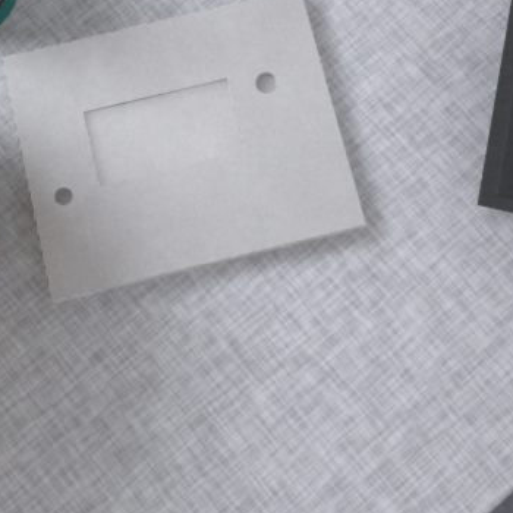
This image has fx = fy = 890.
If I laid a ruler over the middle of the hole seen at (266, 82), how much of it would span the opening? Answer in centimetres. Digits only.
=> 1.1
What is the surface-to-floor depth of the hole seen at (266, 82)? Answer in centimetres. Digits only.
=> 0.5
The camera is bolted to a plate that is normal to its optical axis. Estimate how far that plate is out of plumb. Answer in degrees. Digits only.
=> 84
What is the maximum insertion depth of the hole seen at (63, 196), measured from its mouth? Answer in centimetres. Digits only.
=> 0.6
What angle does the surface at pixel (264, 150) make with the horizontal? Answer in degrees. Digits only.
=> 0
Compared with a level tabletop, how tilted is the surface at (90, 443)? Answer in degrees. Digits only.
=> 0
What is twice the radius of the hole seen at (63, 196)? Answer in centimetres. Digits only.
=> 0.9
